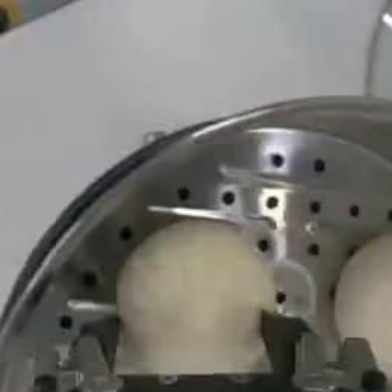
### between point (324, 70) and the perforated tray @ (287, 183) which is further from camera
Point (324, 70)

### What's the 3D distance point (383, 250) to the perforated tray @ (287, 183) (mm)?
61 mm

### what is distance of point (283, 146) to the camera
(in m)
0.272 m

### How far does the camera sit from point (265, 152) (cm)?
26.9 cm

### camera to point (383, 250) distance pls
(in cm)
26.5 cm

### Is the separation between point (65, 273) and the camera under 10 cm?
No

